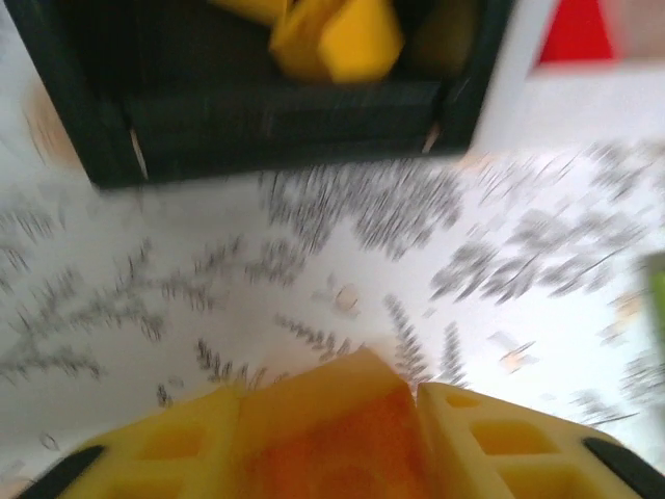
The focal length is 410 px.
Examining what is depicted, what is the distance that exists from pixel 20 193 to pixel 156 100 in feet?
0.241

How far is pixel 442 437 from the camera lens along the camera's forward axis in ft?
0.232

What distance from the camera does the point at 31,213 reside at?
13.9 cm

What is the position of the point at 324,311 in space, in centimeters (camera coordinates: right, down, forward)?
(-0.4, 2.3, 15.4)

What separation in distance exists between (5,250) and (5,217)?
1.1 centimetres

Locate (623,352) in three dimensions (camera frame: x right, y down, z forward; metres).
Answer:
(0.126, 0.045, 0.175)

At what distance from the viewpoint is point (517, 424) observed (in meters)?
0.070

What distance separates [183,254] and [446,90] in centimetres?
10.5

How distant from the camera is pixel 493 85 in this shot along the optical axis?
0.122 meters

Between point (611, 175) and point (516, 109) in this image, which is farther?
point (611, 175)

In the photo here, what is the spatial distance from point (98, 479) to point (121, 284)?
0.321 ft

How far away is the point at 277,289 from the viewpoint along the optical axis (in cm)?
15.1

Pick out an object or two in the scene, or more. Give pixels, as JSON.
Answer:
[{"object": "orange lego", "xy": [343, 447]}]

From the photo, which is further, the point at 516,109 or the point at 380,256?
the point at 380,256

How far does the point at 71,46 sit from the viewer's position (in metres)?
0.091

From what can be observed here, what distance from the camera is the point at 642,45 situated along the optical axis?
0.609 ft

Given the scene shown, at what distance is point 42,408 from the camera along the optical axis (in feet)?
0.436

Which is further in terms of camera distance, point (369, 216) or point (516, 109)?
point (369, 216)
